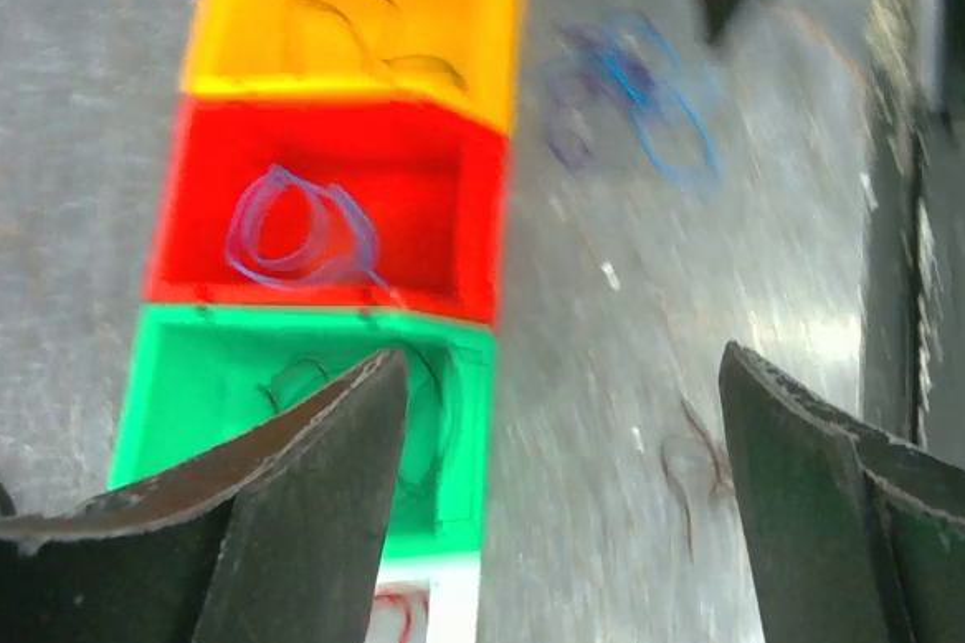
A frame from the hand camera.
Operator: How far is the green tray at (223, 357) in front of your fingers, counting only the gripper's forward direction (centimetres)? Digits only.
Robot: 15.6
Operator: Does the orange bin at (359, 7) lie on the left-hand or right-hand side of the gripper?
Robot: left
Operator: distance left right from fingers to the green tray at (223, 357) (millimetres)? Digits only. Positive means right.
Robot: -209
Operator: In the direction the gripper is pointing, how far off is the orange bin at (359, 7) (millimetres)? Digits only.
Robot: 373
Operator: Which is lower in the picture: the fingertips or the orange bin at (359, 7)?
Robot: the fingertips
